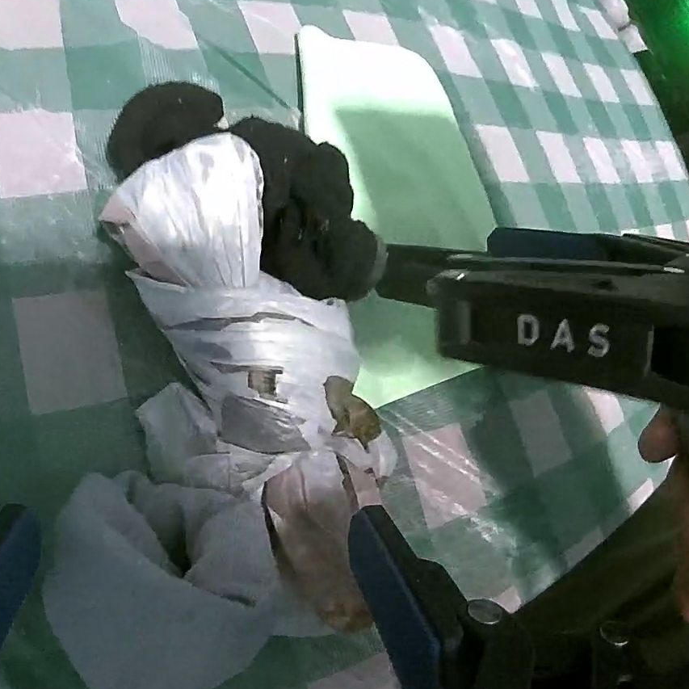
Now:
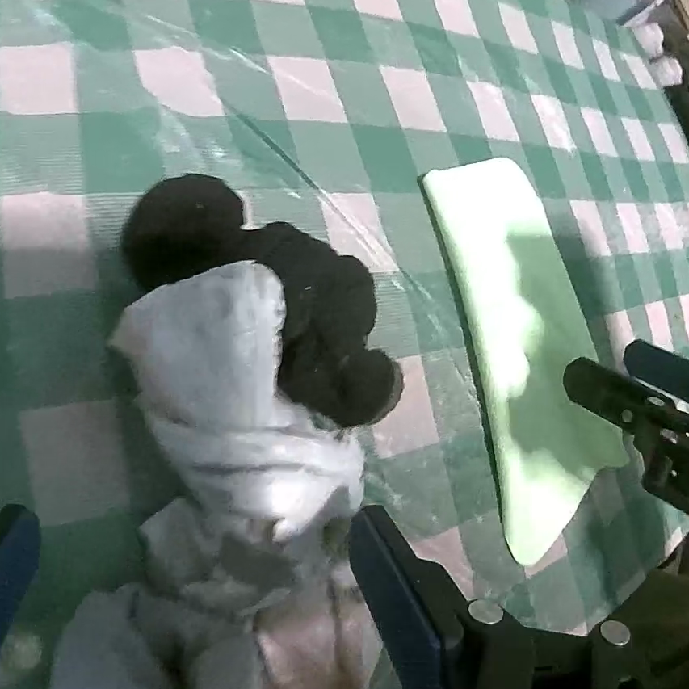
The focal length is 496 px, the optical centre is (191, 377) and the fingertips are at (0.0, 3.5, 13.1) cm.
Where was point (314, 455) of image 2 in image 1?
[307, 311]
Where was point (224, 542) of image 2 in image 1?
[224, 407]
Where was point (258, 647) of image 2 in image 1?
[268, 519]
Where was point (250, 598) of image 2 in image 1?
[256, 468]
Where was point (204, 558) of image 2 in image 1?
[204, 436]
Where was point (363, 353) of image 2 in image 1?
[344, 220]
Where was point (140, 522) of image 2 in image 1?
[137, 406]
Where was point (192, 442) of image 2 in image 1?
[183, 299]
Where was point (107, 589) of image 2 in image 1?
[106, 474]
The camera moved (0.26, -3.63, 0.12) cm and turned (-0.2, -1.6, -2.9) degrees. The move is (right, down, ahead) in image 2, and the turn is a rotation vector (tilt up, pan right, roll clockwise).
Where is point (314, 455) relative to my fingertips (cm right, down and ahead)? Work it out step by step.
Same point in image 1: (307, 311)
Lens distortion: small
With the camera's turn undone = (307, 311) rotated by (0.2, 1.6, 2.9) degrees = (325, 315)
Parallax in y = 315 − 455 = -140 px
Pixels from centre = 315 − 377 = -62 px
Depth = (focal length × move down − pixels from centre × move ahead) / parallax = (496 × (-3.63) − (-62) × 0.12) / (-140) = (-1800.48 − (-7.44)) / (-140) = -1793.04 / (-140) = 12.8 cm
Right of the camera ≈ 3.3 cm
Down from the camera ≈ 2.1 cm
Offset = (right, down, depth) − fingertips = (3.3, 2.1, 12.8) − (0.0, 3.5, 13.1) = (3.3, -1.4, -0.3) cm
Between the fingers? maybe
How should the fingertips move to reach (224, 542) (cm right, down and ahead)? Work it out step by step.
Same point in image 1: (224, 407)
Lens distortion: small
With the camera's turn undone = (224, 407) rotated by (0.2, 1.6, 2.9) degrees = (236, 407)
Parallax in y = 407 − 542 = -135 px
Pixels from centre = 407 − 377 = 30 px
Depth = (focal length × move down − pixels from centre × move ahead) / parallax = (496 × (-3.63) − 30 × 0.12) / (-135) = (-1800.48 − 3.6) / (-135) = -1804.08 / (-135) = 13.4 cm
Right of the camera ≈ 0.9 cm
Down from the camera ≈ 4.6 cm
Offset = (right, down, depth) − fingertips = (0.9, 4.6, 13.4) − (0.0, 3.5, 13.1) = (0.9, 1.1, 0.3) cm
Between the fingers? maybe
